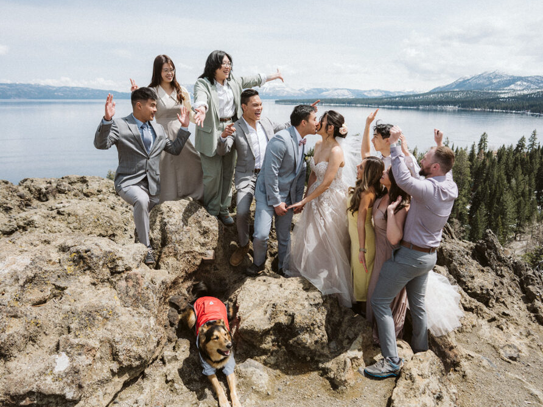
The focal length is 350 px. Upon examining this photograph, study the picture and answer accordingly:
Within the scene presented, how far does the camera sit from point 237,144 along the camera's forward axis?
6.30 meters

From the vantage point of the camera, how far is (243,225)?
645cm

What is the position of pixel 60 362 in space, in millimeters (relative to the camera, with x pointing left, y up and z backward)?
(2360, -1786, -4009)

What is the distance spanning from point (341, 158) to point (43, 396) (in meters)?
4.85

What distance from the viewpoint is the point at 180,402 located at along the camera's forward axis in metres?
4.52

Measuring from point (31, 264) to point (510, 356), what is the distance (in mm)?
7482

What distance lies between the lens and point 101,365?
423 centimetres

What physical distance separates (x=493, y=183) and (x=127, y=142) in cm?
8526

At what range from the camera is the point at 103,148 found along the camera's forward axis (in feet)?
17.5

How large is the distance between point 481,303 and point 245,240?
4958mm

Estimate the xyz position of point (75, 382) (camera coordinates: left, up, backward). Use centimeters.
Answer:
(217, -200, -397)

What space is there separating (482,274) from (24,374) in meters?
8.54

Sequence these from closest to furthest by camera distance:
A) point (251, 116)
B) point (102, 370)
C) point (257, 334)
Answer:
point (102, 370) < point (257, 334) < point (251, 116)

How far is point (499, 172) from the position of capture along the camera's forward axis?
76.8m

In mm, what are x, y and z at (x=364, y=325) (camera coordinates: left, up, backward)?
(-1447, -1892, -5414)

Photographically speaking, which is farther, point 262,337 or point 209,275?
point 209,275

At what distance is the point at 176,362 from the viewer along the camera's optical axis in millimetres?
4999

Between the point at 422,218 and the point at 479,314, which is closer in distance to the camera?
the point at 422,218

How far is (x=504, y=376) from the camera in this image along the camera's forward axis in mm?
5360

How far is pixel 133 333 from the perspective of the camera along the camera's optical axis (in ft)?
14.8

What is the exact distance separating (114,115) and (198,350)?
378 cm

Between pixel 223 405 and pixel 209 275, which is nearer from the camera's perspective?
pixel 223 405

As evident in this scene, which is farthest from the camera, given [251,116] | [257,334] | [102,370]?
[251,116]
